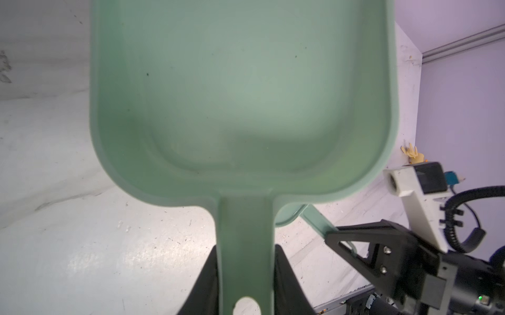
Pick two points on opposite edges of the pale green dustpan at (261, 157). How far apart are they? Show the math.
Physical span ≈ 12.8 cm
Edge pixels: (98, 157), (387, 157)
Span in the image = 387 - 98 = 289 px
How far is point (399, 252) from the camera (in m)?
0.191
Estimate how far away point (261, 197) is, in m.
0.080
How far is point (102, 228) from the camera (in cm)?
19.0
